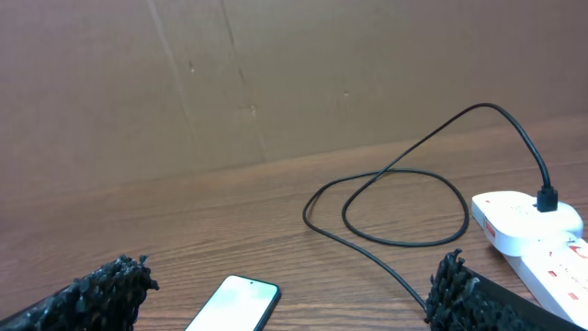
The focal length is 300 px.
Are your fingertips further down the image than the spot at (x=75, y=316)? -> No.
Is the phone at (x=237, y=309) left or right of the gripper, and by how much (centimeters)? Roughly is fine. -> Left 6 centimeters.
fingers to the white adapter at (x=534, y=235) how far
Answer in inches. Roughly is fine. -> Approx. 11 inches.
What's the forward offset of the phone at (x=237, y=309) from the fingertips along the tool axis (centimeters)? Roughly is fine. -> Approx. 15 centimeters.
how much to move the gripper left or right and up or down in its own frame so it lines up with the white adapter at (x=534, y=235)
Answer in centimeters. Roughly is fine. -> Right 21 centimeters and down 9 centimeters.
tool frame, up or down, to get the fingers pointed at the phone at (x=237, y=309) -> Down.
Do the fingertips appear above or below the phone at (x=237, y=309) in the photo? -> Above.
